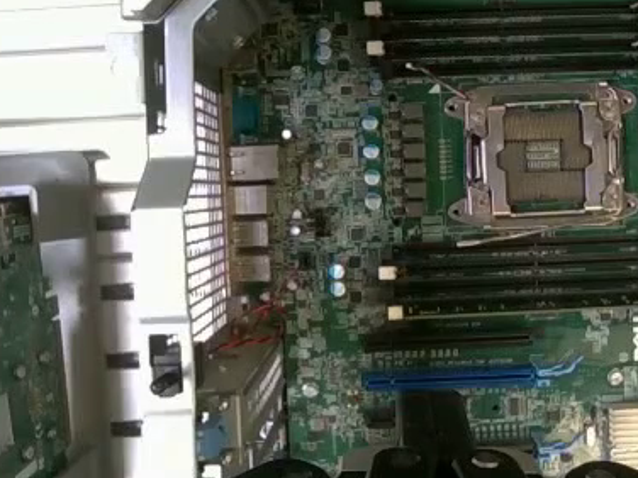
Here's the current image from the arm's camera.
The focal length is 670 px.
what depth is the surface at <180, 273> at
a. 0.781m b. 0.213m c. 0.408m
b.
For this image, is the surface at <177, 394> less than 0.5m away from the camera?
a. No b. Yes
b.
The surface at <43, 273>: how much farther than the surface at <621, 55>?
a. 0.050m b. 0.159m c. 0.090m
a.
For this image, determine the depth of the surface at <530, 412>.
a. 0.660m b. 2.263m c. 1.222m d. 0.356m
d.
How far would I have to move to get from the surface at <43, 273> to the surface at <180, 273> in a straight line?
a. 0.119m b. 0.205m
b.
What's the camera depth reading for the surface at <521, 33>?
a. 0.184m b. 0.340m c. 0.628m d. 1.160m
b.
